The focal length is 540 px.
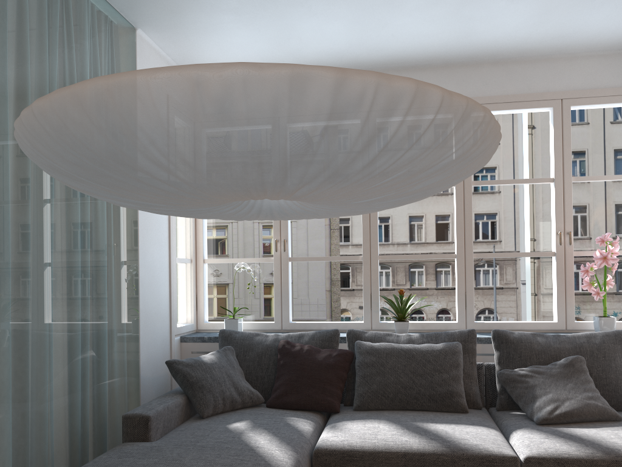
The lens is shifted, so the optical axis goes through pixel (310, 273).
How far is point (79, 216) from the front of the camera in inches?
107

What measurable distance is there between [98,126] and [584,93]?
3.69 m

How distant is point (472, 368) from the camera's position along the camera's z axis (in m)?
3.29

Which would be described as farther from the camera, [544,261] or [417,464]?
[544,261]

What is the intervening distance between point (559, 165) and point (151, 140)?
3434mm

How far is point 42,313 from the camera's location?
7.95 ft

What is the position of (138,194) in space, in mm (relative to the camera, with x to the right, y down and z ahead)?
(-489, -225, 1520)

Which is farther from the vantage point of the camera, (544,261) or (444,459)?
(544,261)

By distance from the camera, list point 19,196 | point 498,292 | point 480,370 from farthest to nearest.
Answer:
point 498,292, point 480,370, point 19,196

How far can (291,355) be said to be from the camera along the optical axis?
11.0 feet

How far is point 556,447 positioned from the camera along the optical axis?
8.13 feet

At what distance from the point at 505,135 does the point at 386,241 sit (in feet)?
53.1

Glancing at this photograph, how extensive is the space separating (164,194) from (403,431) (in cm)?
183

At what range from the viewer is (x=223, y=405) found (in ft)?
10.2

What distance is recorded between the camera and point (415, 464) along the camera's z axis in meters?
2.48

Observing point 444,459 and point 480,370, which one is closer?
point 444,459

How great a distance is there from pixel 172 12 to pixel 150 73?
2.42m

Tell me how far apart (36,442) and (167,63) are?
2657 millimetres

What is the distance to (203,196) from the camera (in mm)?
1488

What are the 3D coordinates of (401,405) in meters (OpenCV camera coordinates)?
(0.53, 0.76, 3.12)

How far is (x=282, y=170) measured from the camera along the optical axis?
128cm

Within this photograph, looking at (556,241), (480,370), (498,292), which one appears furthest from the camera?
(498,292)

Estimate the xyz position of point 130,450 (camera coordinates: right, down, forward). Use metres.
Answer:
(-0.83, 0.81, 2.47)
